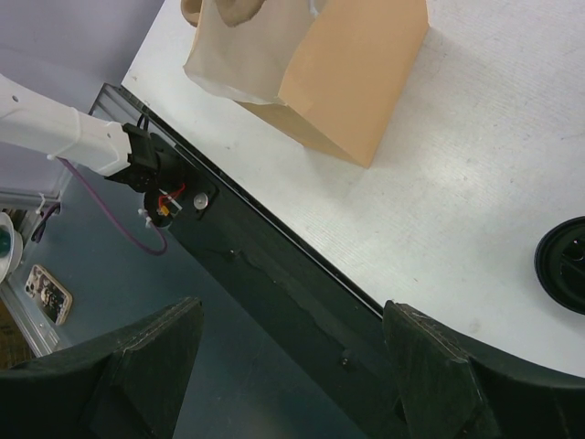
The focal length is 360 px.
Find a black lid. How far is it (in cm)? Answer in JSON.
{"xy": [564, 278], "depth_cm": 31.5}
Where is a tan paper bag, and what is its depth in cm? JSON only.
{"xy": [366, 73], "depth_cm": 37.8}
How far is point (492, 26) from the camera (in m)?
0.44
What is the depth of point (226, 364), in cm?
58.7
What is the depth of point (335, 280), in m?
0.52
